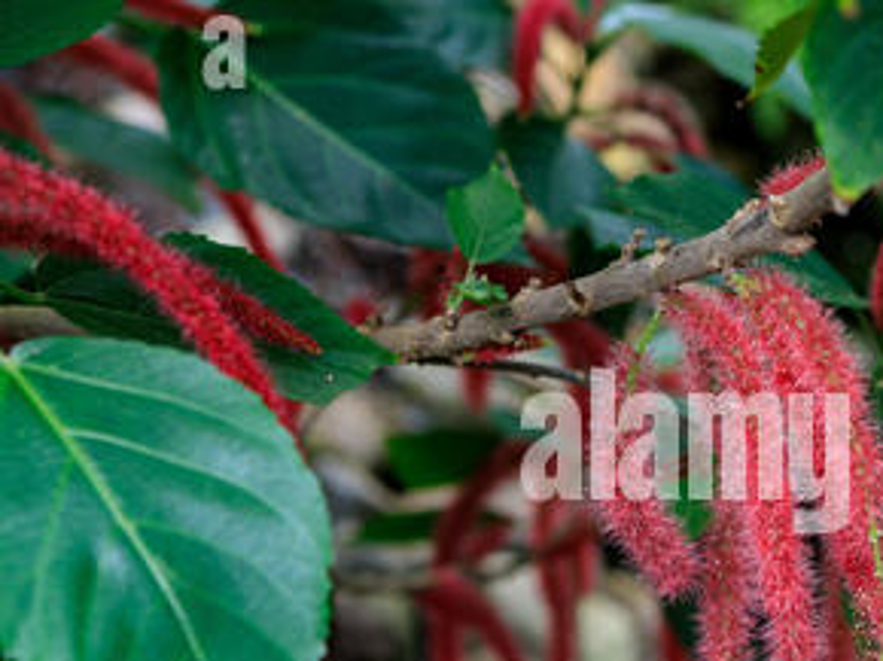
Prompt: How far should the jaws open to grab the brown branch @ (622, 275), in metres?
Response: 0.015

Prompt: Depth of the red catkin flower @ (759, 513) from the viewer, in metres?
Response: 0.752

Prompt: Give me the direct distance from the drooping flower cluster @ (774, 546) to the red catkin flower @ (759, 513). Report lengths in metres.
Response: 0.014

